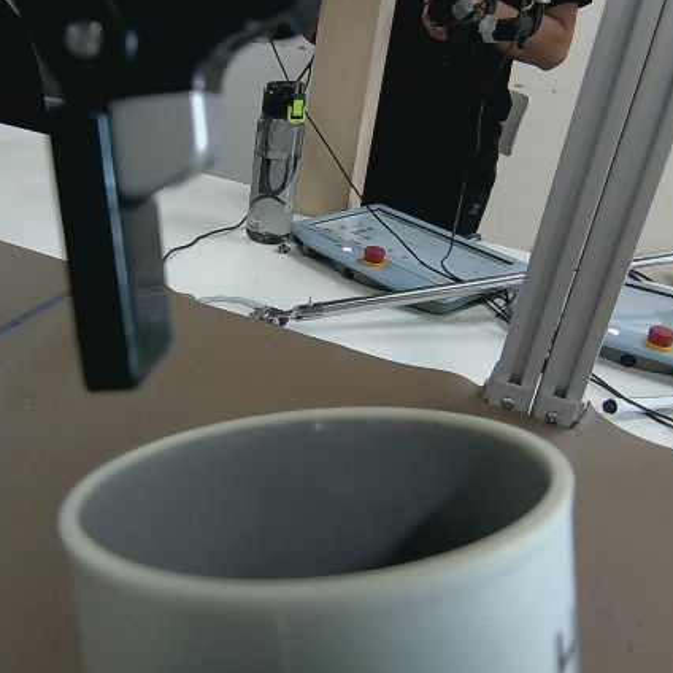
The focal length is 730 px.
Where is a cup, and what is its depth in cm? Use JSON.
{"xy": [313, 626], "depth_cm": 7.8}
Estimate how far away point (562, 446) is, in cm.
51.3
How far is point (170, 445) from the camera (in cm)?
14.9
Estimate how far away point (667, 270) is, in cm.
107.0
